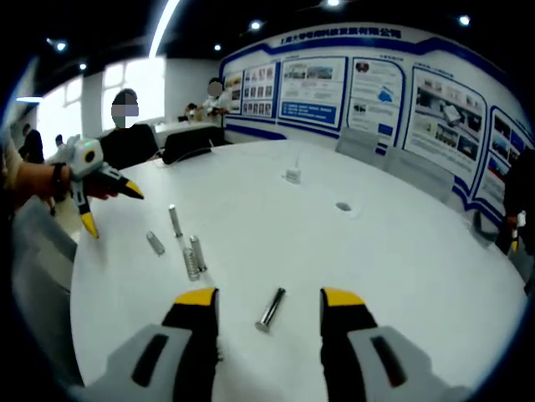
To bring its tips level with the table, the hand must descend 80 millimetres.
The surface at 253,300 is 0 millimetres above the table.
